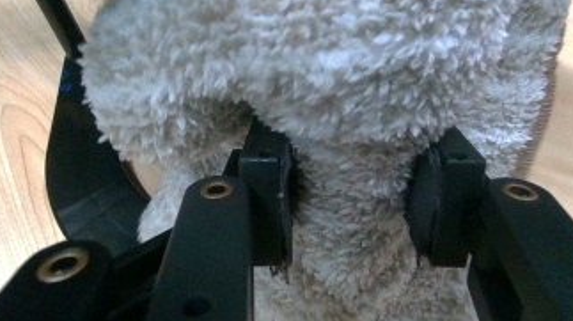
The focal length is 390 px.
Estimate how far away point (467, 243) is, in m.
0.078
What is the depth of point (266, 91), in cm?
8.4
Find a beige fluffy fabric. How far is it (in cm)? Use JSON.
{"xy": [330, 34], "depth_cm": 7.8}
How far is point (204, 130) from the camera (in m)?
0.095
